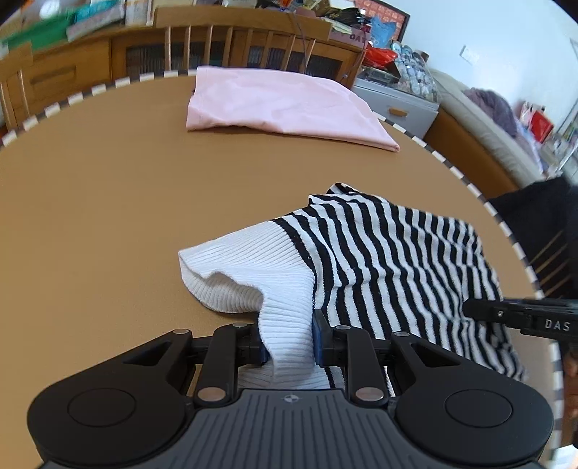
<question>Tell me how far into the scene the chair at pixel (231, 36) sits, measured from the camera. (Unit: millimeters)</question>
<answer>Depth: 552 millimeters.</answer>
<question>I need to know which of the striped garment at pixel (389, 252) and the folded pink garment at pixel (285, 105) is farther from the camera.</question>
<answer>The more distant is the folded pink garment.</answer>
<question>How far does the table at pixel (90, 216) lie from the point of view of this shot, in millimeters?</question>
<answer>Somewhere near 178 millimeters.</answer>
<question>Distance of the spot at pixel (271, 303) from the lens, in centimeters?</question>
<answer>Roughly 12.9 centimeters from the viewpoint.</answer>
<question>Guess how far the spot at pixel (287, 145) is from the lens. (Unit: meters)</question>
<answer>Around 0.297 meters.</answer>
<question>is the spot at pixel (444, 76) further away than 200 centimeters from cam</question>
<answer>nope</answer>
